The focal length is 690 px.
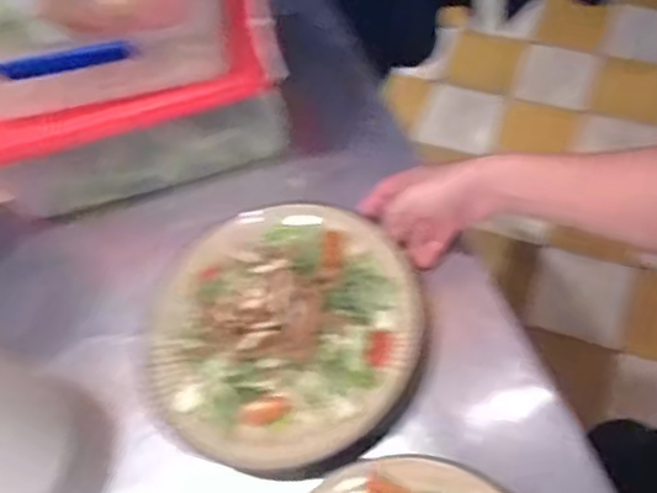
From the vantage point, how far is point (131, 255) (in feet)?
2.41

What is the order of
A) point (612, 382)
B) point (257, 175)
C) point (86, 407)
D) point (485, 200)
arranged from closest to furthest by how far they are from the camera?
point (485, 200) < point (86, 407) < point (257, 175) < point (612, 382)

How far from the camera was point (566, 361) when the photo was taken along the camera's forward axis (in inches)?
50.61

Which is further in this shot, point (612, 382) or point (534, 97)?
point (534, 97)

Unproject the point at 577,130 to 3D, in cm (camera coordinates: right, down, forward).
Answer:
(59.3, -27.7, 155.6)

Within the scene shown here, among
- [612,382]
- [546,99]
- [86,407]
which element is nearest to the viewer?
[86,407]

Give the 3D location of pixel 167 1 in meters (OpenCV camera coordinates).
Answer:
(-0.122, -0.191, 0.552)

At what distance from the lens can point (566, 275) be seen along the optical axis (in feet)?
4.85

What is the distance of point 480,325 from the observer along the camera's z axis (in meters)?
0.62

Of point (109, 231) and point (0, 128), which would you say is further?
point (109, 231)

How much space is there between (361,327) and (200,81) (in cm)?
26.6

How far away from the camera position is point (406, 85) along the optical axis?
157.1cm

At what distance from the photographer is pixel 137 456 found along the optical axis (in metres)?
0.63

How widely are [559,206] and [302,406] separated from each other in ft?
0.90

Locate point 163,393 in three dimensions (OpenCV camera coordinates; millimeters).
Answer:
(-136, 124, 627)

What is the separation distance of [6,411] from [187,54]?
32.3cm

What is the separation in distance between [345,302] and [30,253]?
1.300 feet

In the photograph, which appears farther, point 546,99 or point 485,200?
point 546,99

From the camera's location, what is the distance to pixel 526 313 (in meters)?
1.53

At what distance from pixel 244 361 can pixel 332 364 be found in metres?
0.07

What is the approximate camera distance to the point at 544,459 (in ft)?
1.87

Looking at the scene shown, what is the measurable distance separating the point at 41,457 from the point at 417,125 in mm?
1176

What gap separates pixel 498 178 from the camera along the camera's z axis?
1.805 feet
